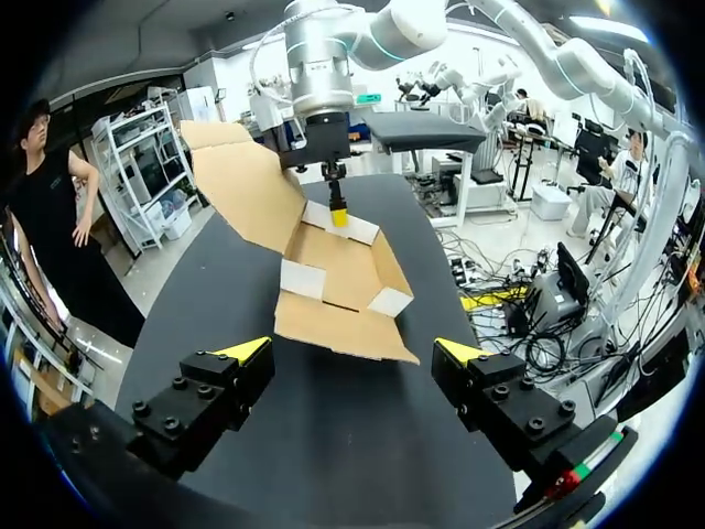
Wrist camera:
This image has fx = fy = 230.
farther from camera: the box seen at column 336, row 287 than point column 455, row 247?
no
In this picture, how far from the camera is point column 212, row 212? Answer in feet. Use a full sentence.
In this image, the depth of point column 212, row 212 is roughly 8.6 ft.
How much distance separates the camera from point column 359, row 189? Answer in feet. Use a full sentence.
The camera is separated from point column 359, row 189 by 2.2 ft.
what depth is point column 505, row 245 at
Answer in feet. Use a full sentence.
In camera coordinates, point column 505, row 245 has a depth of 4.9 ft.
I want to know how far point column 455, row 247 is from the box seen at column 336, row 287. Answer in feet. Use a full sentence.
Measured point to point, point column 455, row 247 and the box seen at column 336, row 287 are 4.8 ft apart.
